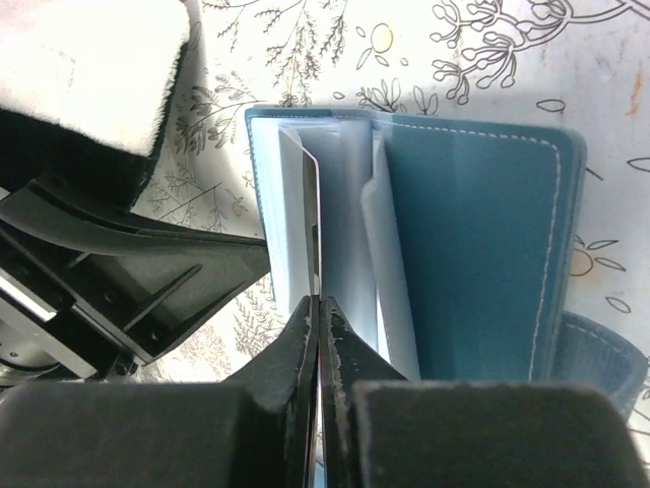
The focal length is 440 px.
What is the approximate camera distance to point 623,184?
0.341 ft

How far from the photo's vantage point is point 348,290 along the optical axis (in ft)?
0.54

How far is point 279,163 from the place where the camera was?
18.7cm

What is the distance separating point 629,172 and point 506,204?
2.8 centimetres

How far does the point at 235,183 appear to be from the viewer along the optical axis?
0.795 feet

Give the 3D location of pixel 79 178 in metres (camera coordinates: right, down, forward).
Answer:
(-0.131, -0.035, 0.234)

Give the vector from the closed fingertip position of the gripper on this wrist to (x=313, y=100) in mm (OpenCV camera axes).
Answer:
(-3, -77, 26)

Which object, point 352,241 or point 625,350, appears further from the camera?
point 352,241

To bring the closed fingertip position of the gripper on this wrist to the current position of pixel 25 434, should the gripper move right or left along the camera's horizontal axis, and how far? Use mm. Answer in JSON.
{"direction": "left", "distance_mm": 19}

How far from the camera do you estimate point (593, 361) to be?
11.8 cm

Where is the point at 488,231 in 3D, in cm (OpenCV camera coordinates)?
(4.7, -0.4, 12.6)

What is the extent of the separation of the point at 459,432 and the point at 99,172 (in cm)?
24.7

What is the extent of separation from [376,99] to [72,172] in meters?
0.17

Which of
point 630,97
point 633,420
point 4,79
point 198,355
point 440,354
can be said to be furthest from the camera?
point 198,355

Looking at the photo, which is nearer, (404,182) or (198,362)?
(404,182)

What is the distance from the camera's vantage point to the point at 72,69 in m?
0.20

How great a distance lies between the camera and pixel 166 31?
20.3 cm

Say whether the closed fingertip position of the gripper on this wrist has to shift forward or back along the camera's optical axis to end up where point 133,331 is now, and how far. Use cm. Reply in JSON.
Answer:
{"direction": "forward", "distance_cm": 6.3}

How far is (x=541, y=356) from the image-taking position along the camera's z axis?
0.405ft

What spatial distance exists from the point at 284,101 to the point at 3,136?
5.55 inches

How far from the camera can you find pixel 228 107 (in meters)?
0.22

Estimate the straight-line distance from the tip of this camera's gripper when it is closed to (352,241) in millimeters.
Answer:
26

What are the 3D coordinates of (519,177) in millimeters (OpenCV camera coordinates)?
(51, -17, 115)

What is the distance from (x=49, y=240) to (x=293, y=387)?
0.530 ft

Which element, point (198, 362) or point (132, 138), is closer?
point (132, 138)

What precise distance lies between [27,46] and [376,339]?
201 mm

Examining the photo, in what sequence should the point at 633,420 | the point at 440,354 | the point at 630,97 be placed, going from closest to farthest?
the point at 630,97
the point at 633,420
the point at 440,354
